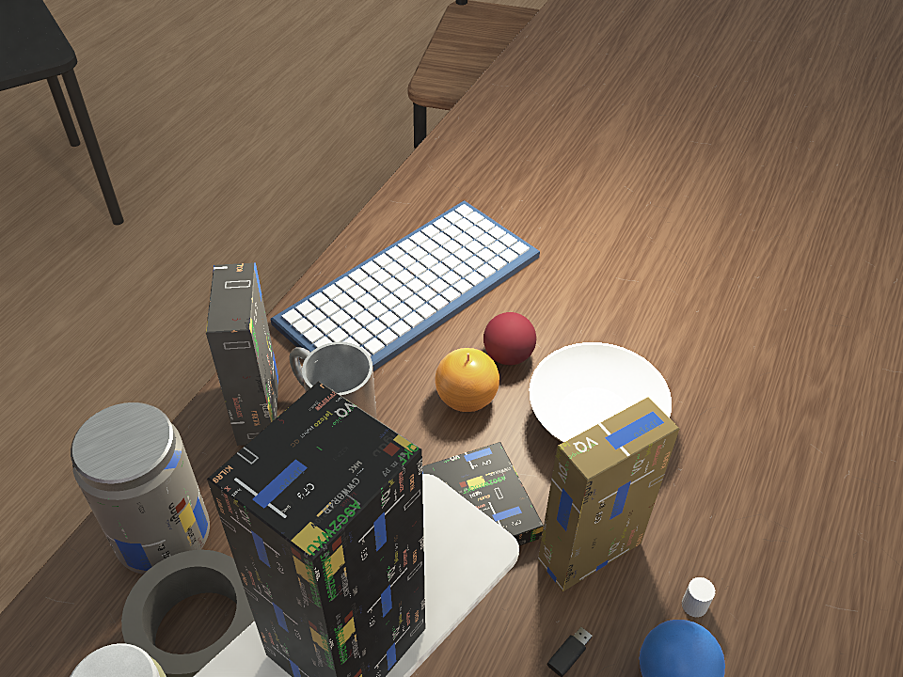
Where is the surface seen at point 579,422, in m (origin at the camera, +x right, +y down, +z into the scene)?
(0.131, 0.086, 0.924)

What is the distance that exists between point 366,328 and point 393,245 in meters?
0.138

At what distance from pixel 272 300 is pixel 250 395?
1.285 m

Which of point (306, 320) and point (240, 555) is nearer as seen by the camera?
point (240, 555)

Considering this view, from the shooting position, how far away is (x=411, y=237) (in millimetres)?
1091

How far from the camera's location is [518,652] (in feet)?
2.514

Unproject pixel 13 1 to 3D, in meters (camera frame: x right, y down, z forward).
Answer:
(-1.015, -0.782, 2.101)

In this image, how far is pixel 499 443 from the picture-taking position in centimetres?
88.3

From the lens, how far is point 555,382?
0.943 m

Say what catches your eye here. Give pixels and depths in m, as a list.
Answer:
- cap (698, 597): 0.769 m

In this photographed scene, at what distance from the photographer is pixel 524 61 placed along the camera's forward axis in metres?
1.391

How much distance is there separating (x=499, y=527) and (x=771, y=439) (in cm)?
43.1

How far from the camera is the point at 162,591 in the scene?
0.764 meters

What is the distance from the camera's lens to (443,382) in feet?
2.966

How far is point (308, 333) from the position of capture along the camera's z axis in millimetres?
984

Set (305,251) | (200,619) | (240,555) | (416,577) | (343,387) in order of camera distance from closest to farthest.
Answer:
(240,555) < (416,577) < (200,619) < (343,387) < (305,251)

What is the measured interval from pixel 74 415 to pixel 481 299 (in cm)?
117.9

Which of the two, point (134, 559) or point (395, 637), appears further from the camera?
point (134, 559)
